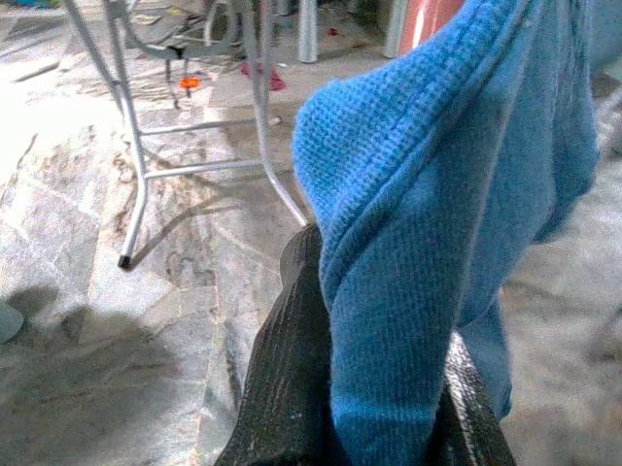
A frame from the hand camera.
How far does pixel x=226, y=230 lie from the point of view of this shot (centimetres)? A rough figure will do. 114 centimetres.
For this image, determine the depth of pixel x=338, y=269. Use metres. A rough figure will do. 0.06 metres.
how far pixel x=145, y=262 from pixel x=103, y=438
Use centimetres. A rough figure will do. 42 centimetres.
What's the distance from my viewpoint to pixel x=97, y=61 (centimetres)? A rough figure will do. 90 centimetres.
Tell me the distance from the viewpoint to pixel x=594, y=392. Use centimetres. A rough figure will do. 86 centimetres.
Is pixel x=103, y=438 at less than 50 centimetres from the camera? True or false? False.
